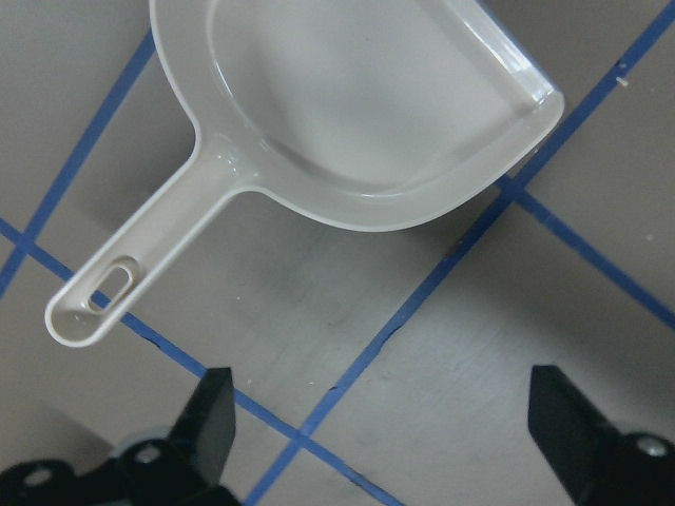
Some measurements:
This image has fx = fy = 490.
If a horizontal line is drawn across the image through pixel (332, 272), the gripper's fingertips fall below it.
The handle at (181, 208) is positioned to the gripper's left.
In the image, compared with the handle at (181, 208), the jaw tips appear lower.
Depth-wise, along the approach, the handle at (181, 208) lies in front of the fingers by 111 millimetres.
